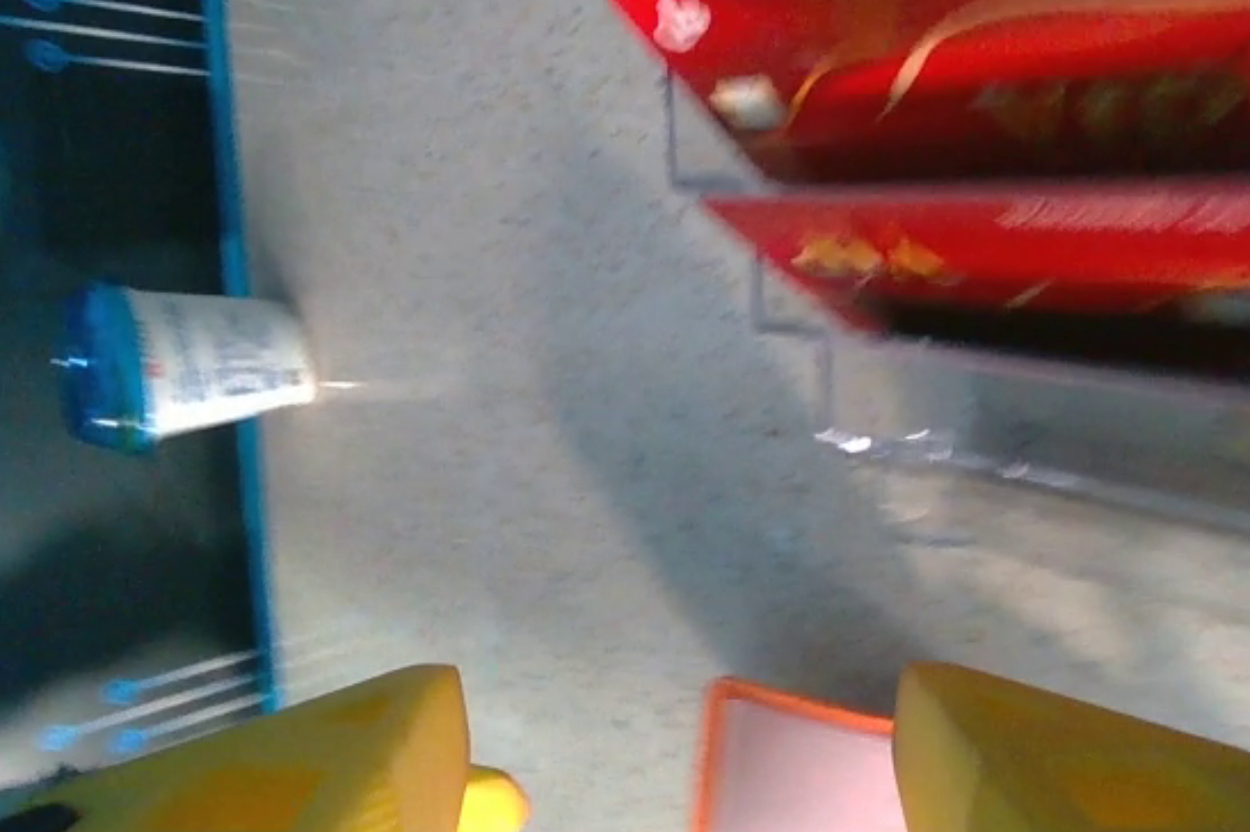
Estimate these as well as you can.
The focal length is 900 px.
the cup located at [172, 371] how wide about 3.0 in
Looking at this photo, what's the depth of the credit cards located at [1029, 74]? about 4.2 in
